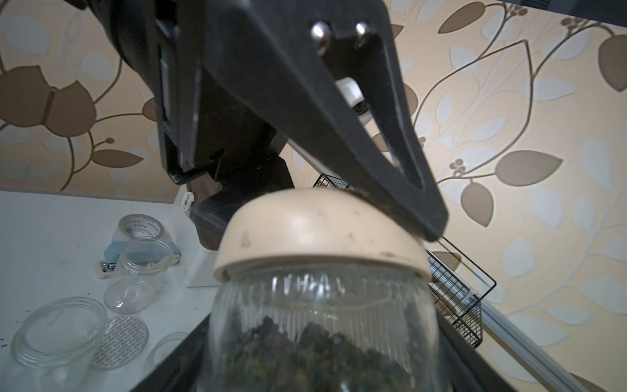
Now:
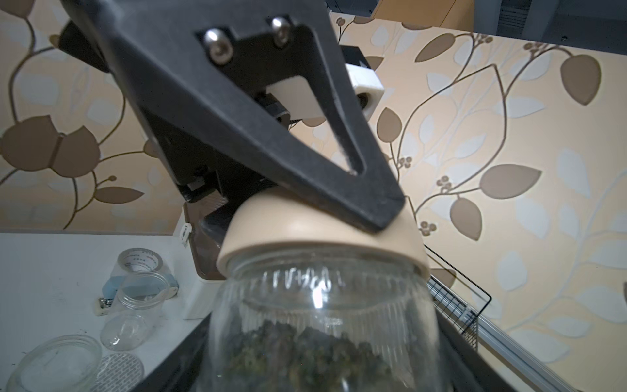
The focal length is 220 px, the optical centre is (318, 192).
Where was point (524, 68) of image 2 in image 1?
[559, 47]
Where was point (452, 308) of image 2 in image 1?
[455, 290]
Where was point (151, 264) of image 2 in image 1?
[152, 231]
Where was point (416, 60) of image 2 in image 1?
[440, 31]
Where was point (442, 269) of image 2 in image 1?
[448, 253]
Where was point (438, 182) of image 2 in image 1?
[451, 165]
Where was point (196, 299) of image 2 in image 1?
[199, 268]
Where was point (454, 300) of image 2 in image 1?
[458, 283]
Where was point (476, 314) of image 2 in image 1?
[479, 298]
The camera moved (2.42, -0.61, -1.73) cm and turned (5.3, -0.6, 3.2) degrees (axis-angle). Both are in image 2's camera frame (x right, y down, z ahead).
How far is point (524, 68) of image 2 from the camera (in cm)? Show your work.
Match in image 1: (559, 47)
Lens distortion: small, but non-square pixels can throw off triangulation
Depth by eye ≈ 47.5 cm
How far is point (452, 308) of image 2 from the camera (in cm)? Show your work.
Match in image 1: (455, 290)
Lens distortion: small, but non-square pixels can throw off triangulation
Depth by eye ≈ 44.3 cm
